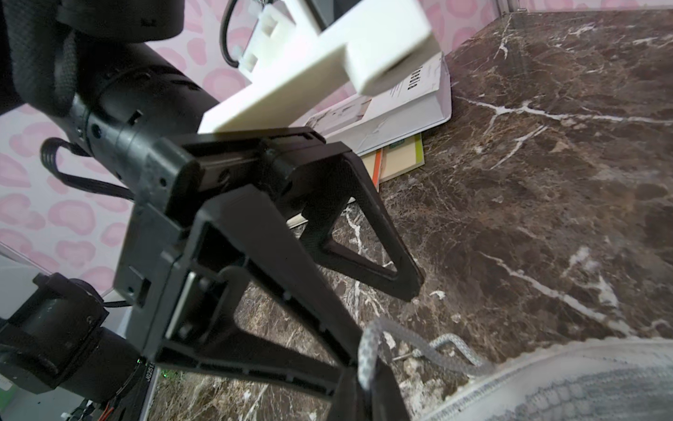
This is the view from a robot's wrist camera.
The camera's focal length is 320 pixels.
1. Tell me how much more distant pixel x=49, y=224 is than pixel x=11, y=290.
32.1 cm.
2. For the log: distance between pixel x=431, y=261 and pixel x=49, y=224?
71.6 cm.
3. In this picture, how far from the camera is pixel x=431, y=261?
27.6 cm.
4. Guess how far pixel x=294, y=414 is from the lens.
25.4 cm.
